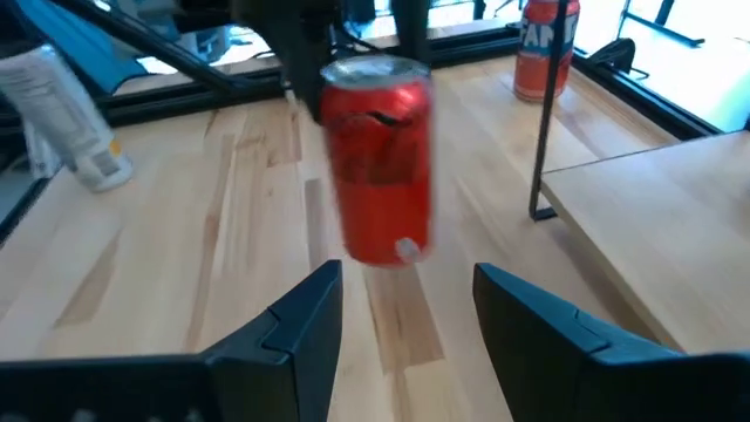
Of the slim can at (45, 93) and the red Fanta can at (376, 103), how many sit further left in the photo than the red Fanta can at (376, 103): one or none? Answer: one
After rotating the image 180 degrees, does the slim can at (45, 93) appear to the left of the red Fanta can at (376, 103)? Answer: no
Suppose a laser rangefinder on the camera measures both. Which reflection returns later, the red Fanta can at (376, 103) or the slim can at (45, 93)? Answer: the slim can
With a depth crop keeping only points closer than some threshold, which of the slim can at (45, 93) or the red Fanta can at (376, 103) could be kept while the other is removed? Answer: the red Fanta can
